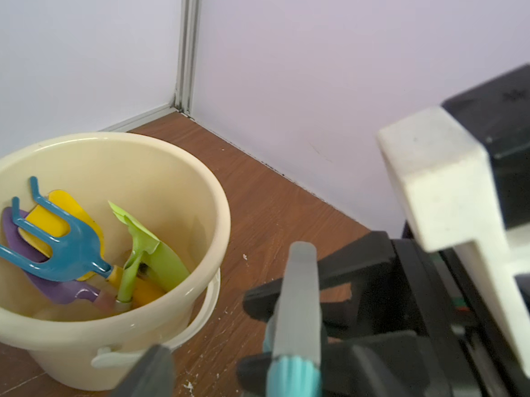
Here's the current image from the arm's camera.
To grab the blue fork at (76, 258), do I steer left or right?

Left

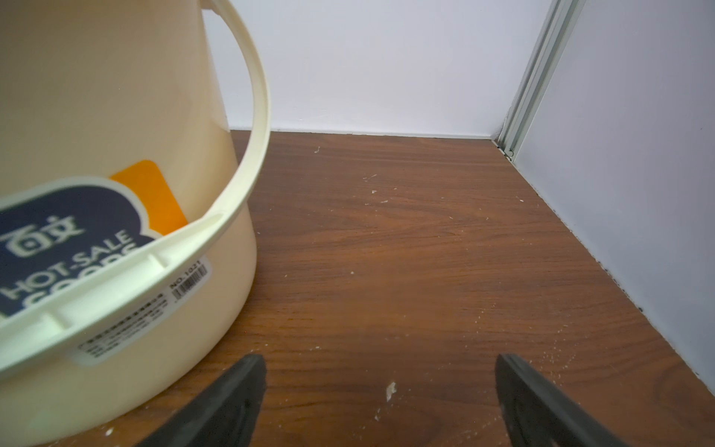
To grab the cream plastic bucket at (115, 134), do I steer left or right?

Left

